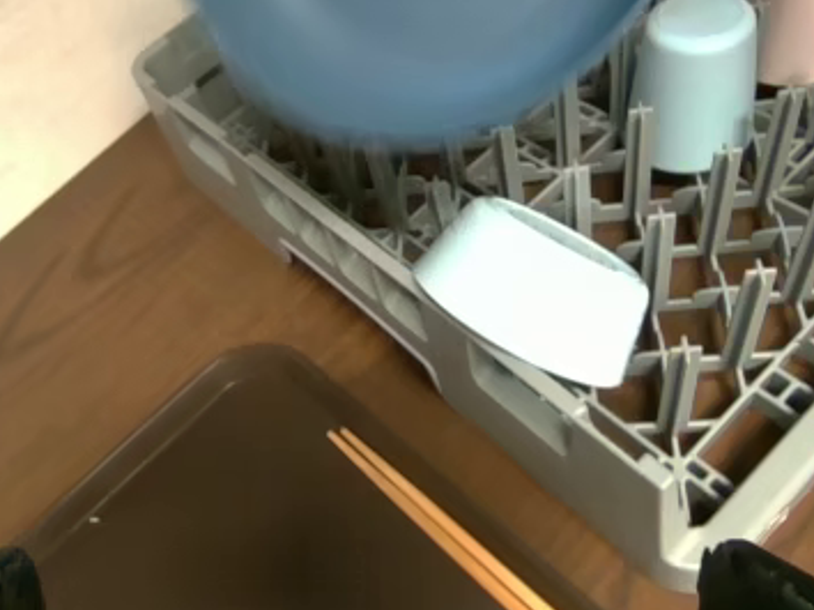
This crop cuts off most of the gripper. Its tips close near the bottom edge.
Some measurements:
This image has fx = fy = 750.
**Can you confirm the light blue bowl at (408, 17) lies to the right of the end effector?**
yes

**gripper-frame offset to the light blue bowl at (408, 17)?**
1.6 centimeters right / 4.8 centimeters up / 26.6 centimeters forward

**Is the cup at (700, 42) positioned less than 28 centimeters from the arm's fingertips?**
no

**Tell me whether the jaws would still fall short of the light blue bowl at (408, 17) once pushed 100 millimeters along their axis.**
yes

